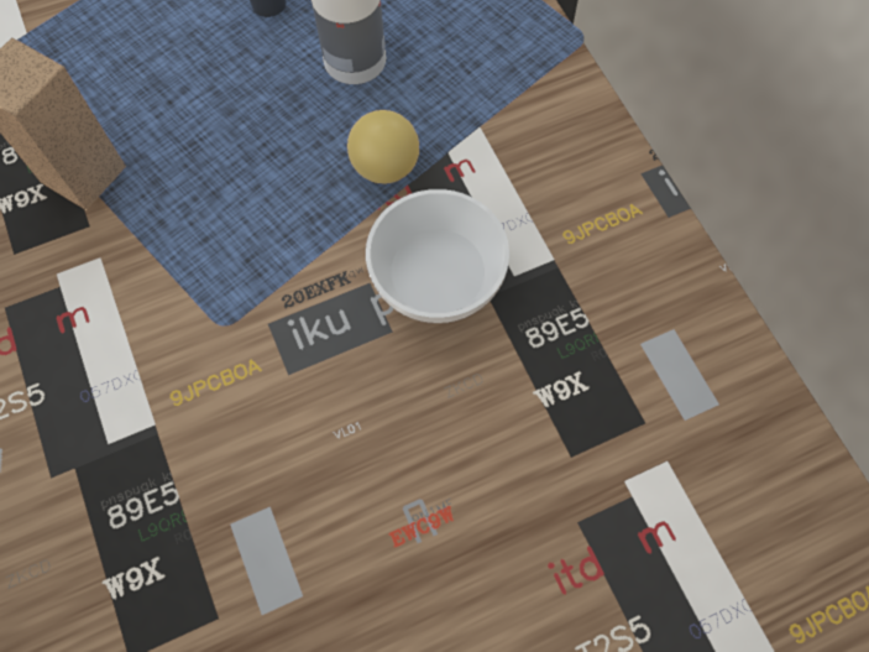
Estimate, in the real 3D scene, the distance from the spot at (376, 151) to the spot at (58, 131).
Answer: 23 centimetres.
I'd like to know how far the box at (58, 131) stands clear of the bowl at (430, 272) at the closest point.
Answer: 22 centimetres.
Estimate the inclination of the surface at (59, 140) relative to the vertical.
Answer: 0°.
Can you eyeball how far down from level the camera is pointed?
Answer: 68°.
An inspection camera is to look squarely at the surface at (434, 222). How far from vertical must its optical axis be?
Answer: 53°.
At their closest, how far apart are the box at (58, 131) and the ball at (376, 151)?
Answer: 18 centimetres.
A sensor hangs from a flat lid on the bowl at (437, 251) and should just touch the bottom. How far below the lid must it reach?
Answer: 3 centimetres.
